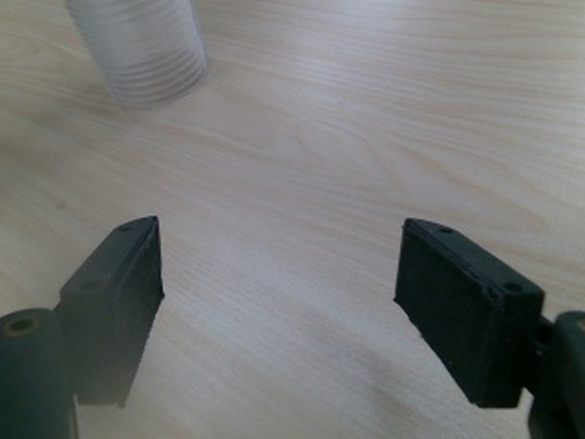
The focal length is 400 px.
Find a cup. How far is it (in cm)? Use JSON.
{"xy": [138, 32], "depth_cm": 21.3}
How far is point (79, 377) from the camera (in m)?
0.07
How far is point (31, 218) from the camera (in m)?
0.21
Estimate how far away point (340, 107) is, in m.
0.21
